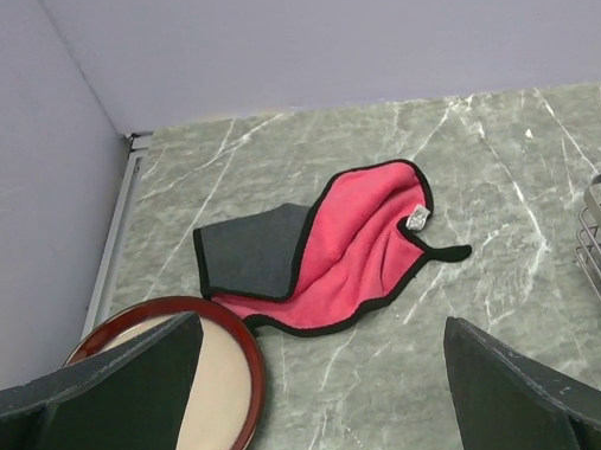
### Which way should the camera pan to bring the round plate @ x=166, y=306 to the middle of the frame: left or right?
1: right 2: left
2

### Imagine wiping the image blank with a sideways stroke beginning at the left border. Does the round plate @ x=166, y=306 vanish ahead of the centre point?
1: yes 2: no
1

